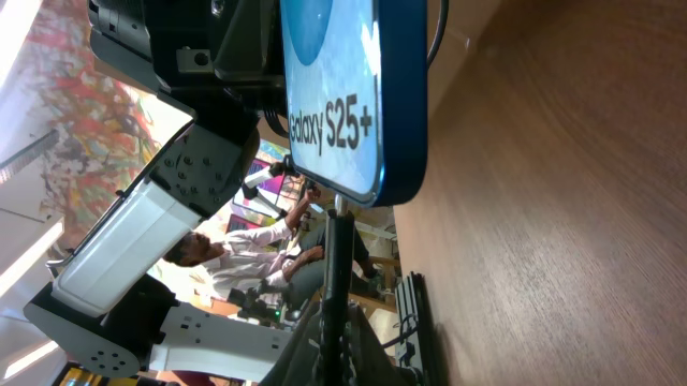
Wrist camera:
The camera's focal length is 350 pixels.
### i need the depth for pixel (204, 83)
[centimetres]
about 16.6 centimetres

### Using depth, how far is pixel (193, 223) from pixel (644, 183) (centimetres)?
about 38.6 centimetres

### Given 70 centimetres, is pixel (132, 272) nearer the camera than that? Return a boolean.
true

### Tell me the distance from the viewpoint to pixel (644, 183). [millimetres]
about 299 millimetres

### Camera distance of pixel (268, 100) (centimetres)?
about 23.2 centimetres

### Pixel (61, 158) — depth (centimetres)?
about 264.4 centimetres

